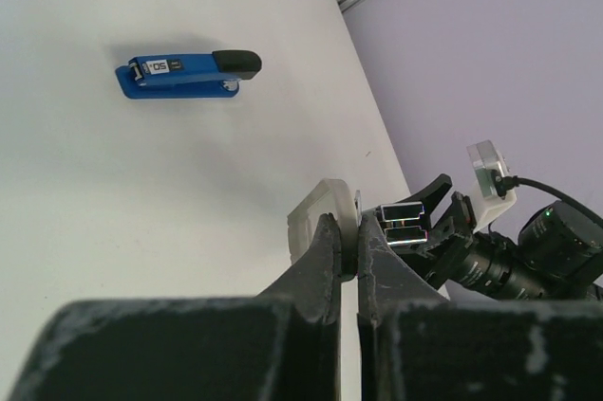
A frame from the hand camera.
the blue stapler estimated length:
142 mm
